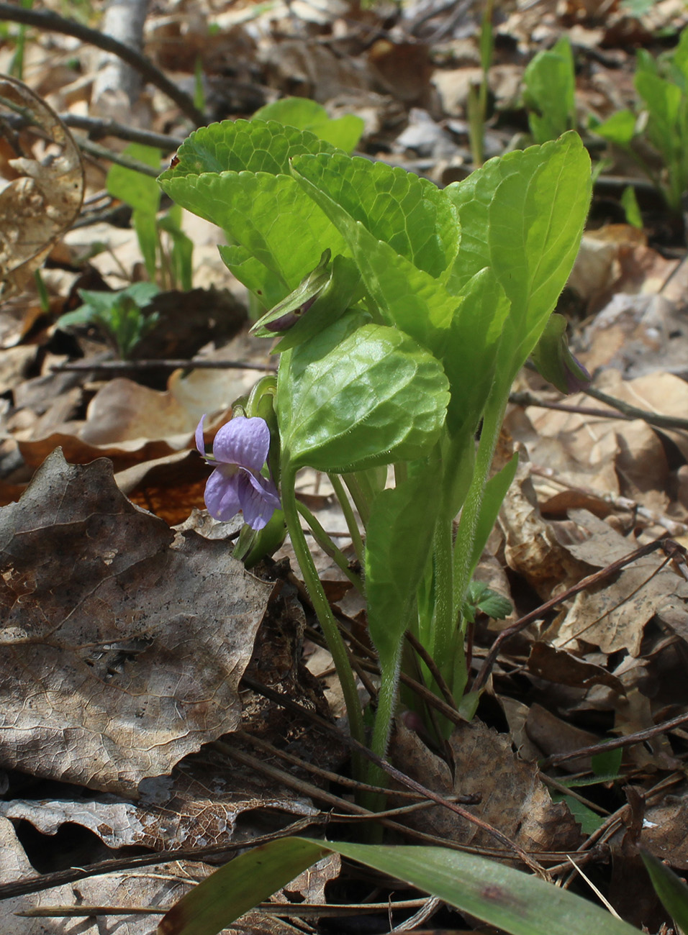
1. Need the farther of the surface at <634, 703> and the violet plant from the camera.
surface at <634, 703>
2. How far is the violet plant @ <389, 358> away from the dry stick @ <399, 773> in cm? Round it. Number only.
7
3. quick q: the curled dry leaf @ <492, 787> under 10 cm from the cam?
No
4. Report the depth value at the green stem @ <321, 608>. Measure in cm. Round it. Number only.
18
